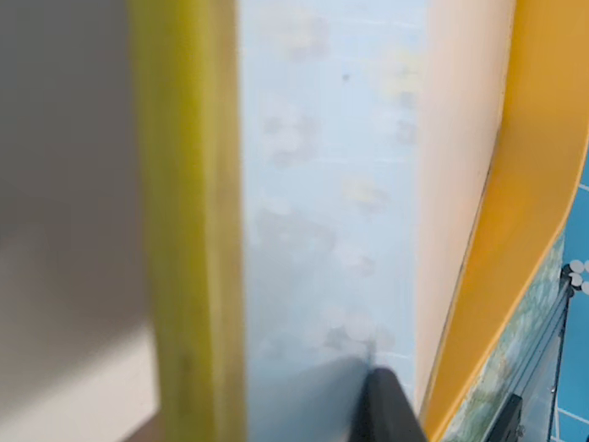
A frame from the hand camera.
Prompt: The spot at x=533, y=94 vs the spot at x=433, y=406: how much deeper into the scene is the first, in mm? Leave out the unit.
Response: 94

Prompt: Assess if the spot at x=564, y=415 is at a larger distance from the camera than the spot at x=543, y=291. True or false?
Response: True

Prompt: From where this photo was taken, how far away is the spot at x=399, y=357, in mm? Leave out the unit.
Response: 111

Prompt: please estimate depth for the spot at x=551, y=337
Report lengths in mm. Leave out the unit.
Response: 789

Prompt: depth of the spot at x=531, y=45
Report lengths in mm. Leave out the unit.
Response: 300

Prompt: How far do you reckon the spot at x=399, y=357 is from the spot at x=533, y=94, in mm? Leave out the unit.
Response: 246

